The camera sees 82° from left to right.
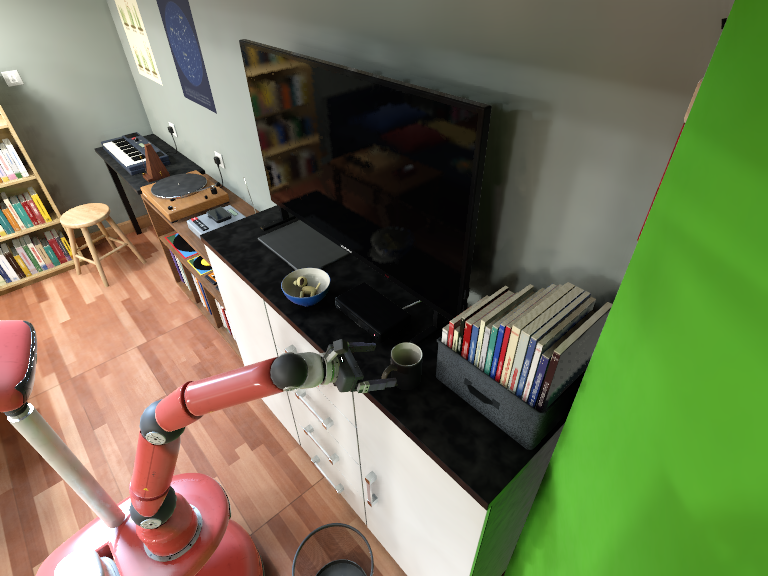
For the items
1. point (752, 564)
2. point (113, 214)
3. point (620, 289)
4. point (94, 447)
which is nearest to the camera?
point (752, 564)

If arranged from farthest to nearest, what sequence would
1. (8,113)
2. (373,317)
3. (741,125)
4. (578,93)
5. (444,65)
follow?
(8,113) → (373,317) → (444,65) → (578,93) → (741,125)

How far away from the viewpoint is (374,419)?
1177 millimetres

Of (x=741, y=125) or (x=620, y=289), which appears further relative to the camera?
(x=620, y=289)

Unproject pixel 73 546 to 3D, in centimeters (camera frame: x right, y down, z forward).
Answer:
(-92.0, 76.6, 131.7)

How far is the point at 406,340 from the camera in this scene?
1.25m

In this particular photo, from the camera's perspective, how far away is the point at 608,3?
77.1 centimetres

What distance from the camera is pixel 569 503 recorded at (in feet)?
2.77

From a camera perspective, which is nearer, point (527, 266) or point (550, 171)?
point (550, 171)

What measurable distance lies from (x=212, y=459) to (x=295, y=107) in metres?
1.58

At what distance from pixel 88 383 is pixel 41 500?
63.9 cm

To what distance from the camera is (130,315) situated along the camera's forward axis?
2798 millimetres

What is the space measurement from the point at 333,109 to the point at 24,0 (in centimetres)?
269.4

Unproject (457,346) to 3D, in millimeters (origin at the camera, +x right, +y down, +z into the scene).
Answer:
(170, 136, 1031)

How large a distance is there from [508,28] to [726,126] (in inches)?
24.21

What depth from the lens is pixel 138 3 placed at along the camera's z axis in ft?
7.98

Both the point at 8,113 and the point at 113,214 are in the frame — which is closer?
the point at 8,113

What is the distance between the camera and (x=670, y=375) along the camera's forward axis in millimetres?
518

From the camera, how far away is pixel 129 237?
3.52m

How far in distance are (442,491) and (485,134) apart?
80.1cm

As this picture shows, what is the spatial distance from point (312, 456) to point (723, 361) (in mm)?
1758

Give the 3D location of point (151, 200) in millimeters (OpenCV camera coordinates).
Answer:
(-1264, -476, 2416)

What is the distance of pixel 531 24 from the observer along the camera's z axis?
886 millimetres
